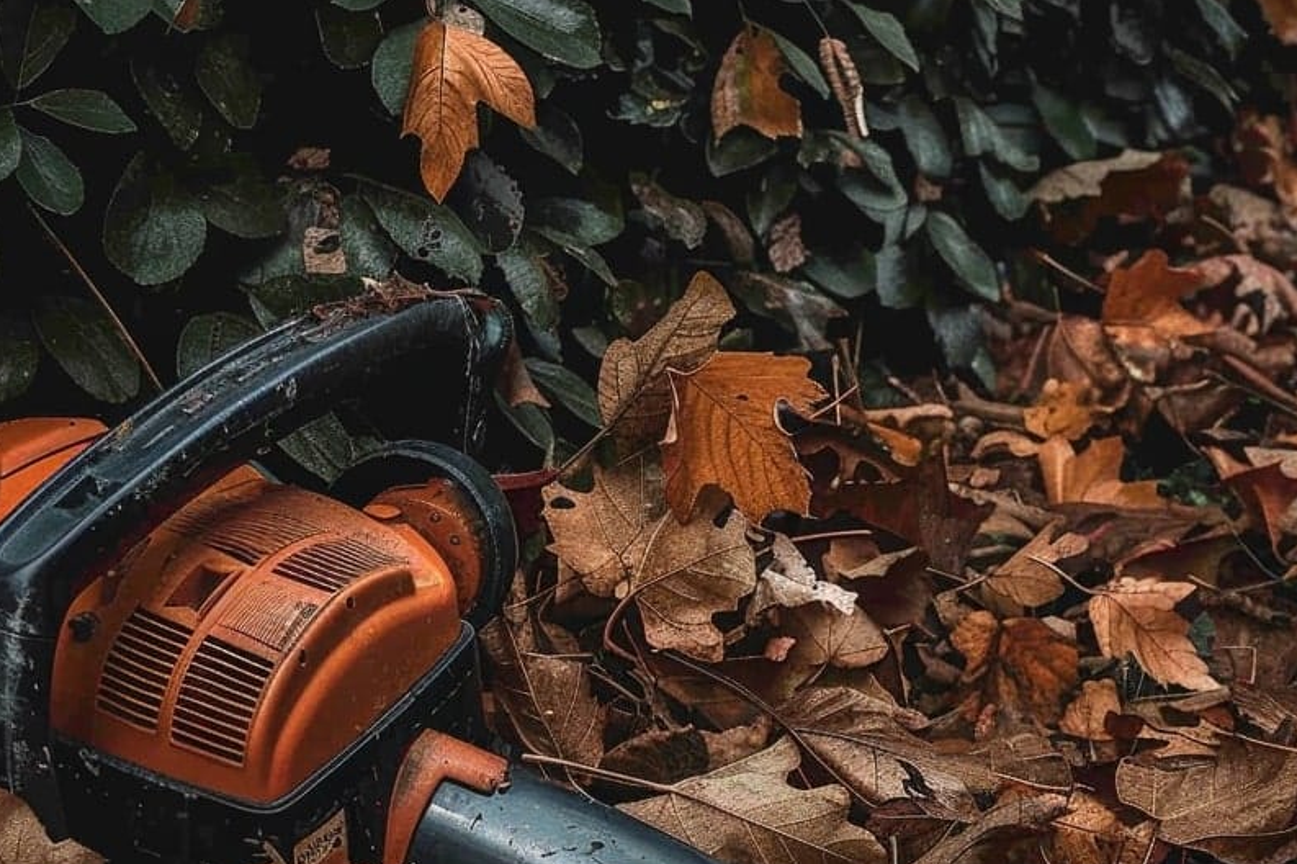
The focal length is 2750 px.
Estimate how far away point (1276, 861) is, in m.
1.421
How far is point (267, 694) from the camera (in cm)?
120.3
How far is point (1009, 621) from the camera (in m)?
1.563
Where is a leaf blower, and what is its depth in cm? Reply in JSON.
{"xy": [324, 683], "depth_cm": 122.1}
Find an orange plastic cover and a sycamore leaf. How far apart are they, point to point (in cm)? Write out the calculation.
Orange plastic cover: at (180, 612), depth: about 123.4 cm
Sycamore leaf: at (767, 822), depth: about 135.6 cm
Difference across the image: about 28.8 cm
Depth difference = 135.6 - 123.4 = 12.2 cm
Straight-line distance = sqrt(difference across the image^2 + depth difference^2) = sqrt(28.8^2 + 12.2^2) = 31.3 cm
